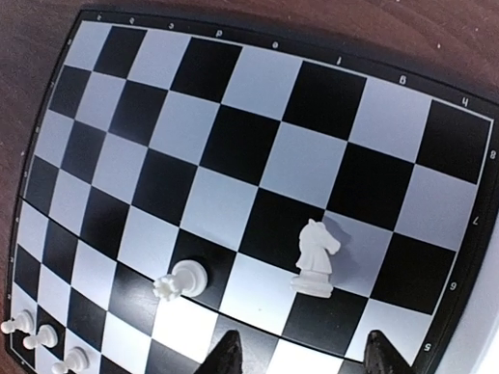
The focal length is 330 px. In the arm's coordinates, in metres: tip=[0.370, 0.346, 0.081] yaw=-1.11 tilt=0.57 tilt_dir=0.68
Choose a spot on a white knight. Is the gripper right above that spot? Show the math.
White knight: pixel (317, 253)
Where the gripper would land: (317, 308)
Gap right in the image ≈ 0.000 m
Gap up in the image ≈ 0.025 m
Image right, in the arm's axes = (cos(yaw), sin(yaw)) = (cos(-1.11), sin(-1.11)) = (0.445, -0.896)
Image up, in the arm's axes = (-sin(yaw), cos(yaw)) = (0.896, 0.445)
Move = gap right × image right + gap up × image up = 0.000 × (0.445, -0.896) + 0.025 × (0.896, 0.445) = (0.022, 0.011) m
Target = tip + move = (0.370, 0.346) + (0.022, 0.011) = (0.392, 0.357) m
Distance to move = √(0.022² + 0.011²) = 0.025 m
Lined up (within 0.02 m)? 0.025 ≥ 0.02, so no
